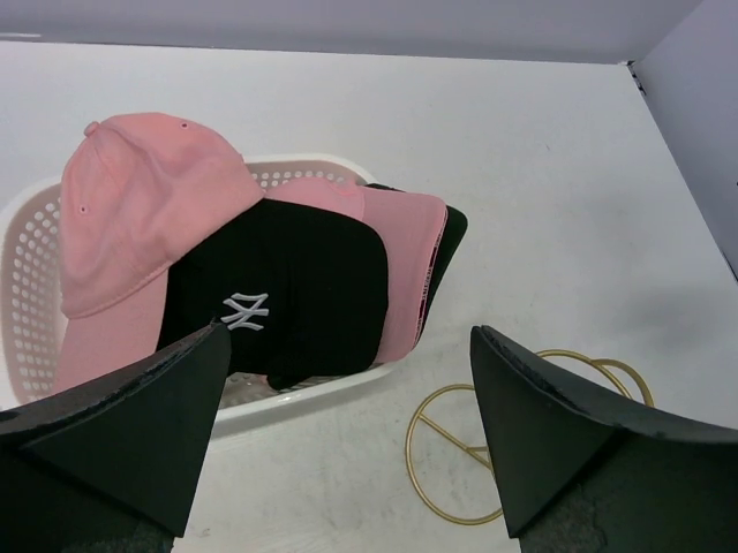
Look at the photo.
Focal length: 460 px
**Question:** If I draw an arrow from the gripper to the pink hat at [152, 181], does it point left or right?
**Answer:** left

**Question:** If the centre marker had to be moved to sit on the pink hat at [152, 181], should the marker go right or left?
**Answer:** left

